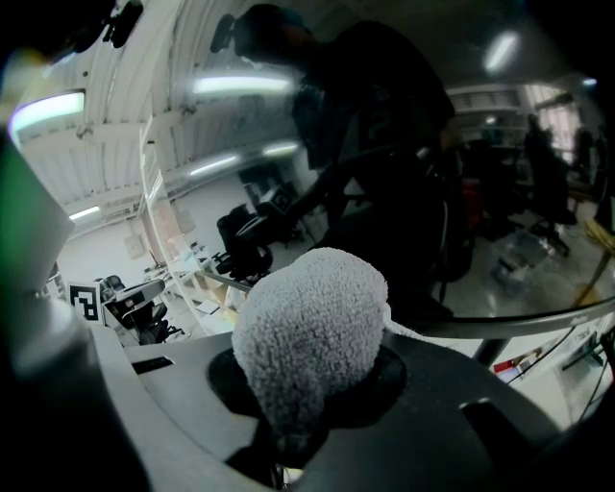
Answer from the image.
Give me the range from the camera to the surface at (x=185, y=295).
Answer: about 80.6 centimeters
